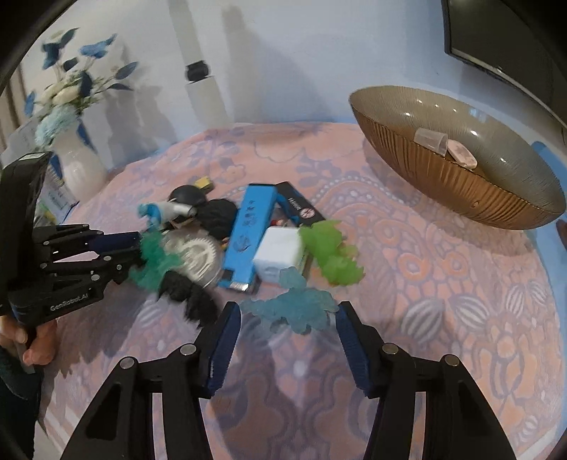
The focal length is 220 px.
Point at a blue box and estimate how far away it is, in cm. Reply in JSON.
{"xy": [258, 202], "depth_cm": 15.5}
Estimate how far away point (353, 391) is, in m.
0.096
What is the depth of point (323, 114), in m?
0.331
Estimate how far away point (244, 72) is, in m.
0.275
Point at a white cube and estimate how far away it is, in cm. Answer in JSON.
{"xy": [282, 248], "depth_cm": 13.0}
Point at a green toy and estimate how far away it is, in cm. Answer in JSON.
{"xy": [335, 256], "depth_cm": 12.7}
